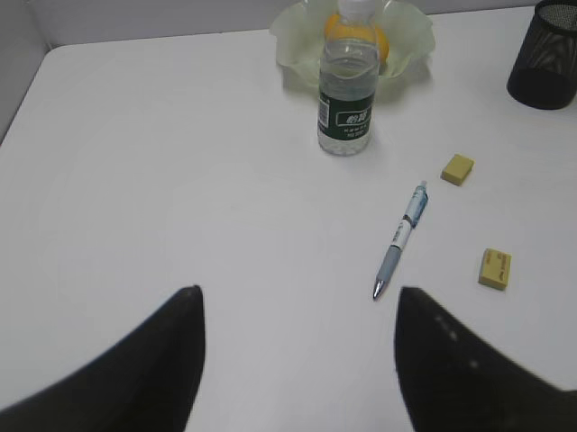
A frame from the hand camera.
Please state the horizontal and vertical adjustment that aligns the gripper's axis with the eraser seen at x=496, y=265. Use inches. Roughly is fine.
7 in to the right and 5 in down
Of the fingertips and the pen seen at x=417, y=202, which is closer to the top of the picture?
the pen seen at x=417, y=202
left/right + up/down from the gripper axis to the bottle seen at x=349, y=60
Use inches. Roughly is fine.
2 in to the right and 2 in up
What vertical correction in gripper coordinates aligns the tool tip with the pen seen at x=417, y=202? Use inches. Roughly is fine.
4 in down
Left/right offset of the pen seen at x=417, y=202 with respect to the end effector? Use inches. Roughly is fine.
5 in to the right
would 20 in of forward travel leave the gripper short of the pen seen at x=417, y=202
nope
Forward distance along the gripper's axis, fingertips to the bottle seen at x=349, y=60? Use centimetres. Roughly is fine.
roughly 34 cm
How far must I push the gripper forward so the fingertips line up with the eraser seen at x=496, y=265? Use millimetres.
roughly 241 mm
